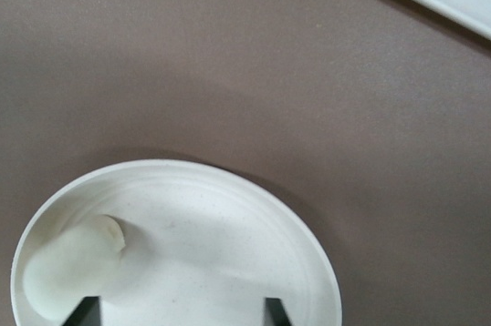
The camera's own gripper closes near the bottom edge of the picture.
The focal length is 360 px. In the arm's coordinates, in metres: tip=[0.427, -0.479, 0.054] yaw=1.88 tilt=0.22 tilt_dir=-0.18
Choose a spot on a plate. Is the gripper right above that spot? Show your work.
Plate: at (215, 246)
Where the gripper would land: (196, 266)
Gap right in the image ≈ 0.012 m
Gap up in the image ≈ 0.014 m
Image right, in the arm's axes = (cos(yaw), sin(yaw)) = (cos(1.88), sin(1.88)) = (-0.304, 0.953)
Image up, in the arm's axes = (-sin(yaw), cos(yaw)) = (-0.953, -0.304)
Move = gap right × image right + gap up × image up = 0.012 × (-0.304, 0.953) + 0.014 × (-0.953, -0.304) = (-0.017, 0.007) m
New position = tip + move = (0.427, -0.479) + (-0.017, 0.007) = (0.410, -0.472) m
Length of the move = √((-0.017)² + 0.007²) = 0.018 m
Lined up (within 0.02 m)? 0.018 < 0.02, so yes
